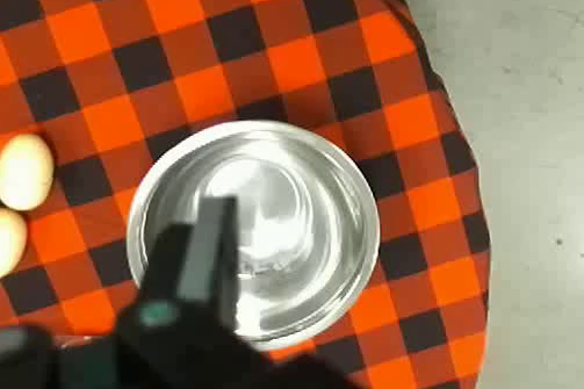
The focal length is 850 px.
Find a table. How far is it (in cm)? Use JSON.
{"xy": [429, 202], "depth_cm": 74.8}
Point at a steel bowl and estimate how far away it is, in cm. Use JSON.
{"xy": [317, 211], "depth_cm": 70.0}
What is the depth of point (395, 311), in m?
0.778
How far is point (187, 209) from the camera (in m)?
0.712
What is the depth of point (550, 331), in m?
1.629
